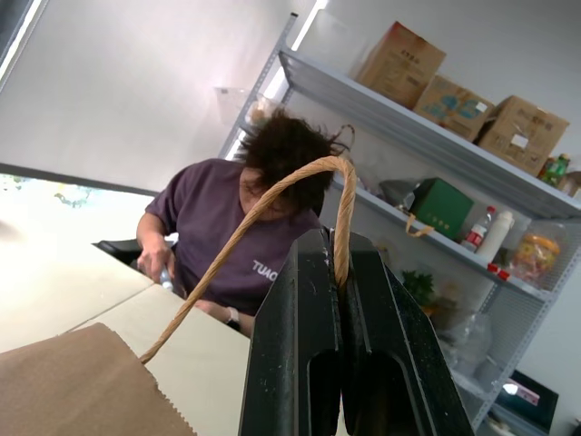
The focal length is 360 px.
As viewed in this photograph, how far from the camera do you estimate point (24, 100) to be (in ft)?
2.806

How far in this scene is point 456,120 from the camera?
146.9 cm

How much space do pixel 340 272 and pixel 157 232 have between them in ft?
3.154

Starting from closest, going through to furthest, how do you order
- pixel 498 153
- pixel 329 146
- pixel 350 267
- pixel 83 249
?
pixel 350 267 → pixel 83 249 → pixel 329 146 → pixel 498 153

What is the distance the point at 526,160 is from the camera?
56.61 inches

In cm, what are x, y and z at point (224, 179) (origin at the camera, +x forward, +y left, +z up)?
(92.7, 17.1, 10.1)

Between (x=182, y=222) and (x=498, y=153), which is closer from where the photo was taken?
(x=182, y=222)

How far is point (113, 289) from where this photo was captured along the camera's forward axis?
1.846 feet

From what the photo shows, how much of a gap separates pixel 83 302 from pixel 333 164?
1.674 feet

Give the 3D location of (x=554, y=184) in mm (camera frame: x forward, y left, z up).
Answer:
(1454, -1081, 137)

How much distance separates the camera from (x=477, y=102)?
4.787 feet

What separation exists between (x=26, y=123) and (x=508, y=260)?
5.868 ft

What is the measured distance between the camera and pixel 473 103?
146.1 cm

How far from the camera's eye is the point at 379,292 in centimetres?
6.7

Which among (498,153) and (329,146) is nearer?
(329,146)

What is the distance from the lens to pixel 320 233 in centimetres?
8.3

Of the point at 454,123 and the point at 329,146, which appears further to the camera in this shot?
the point at 454,123

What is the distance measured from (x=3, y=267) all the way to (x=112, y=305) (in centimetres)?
14.3

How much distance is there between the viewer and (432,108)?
147.5 centimetres

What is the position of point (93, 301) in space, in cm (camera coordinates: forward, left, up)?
(50.4, 28.2, -11.8)

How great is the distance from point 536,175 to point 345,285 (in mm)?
1747

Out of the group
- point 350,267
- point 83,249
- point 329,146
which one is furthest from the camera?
point 329,146

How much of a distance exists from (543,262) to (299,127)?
1.252 metres
